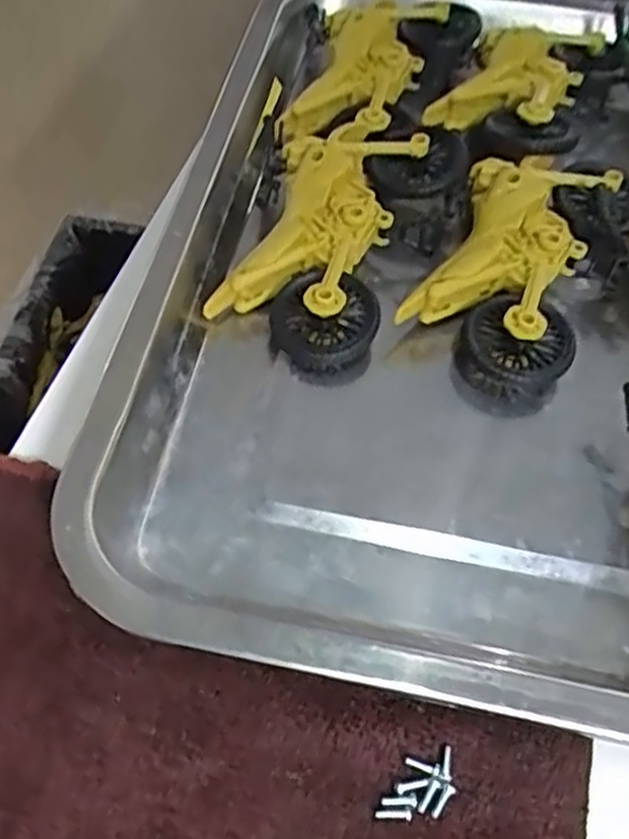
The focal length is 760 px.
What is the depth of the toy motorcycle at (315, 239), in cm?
28.8
